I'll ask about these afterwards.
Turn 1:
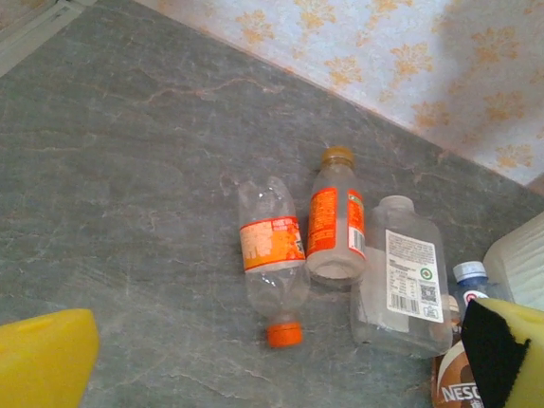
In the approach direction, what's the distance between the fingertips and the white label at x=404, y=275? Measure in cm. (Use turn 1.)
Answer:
22.1
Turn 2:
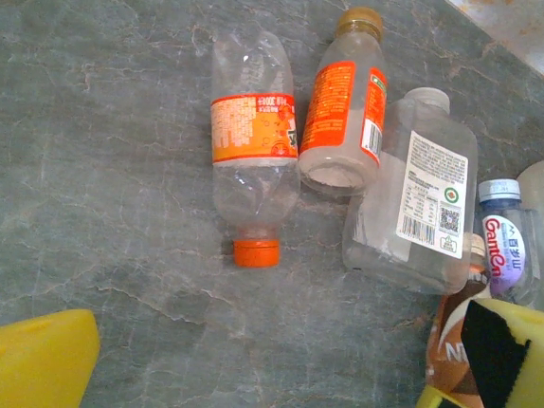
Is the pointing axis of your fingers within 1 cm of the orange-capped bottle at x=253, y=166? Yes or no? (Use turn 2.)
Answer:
No.
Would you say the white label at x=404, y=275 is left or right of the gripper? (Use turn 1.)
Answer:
right
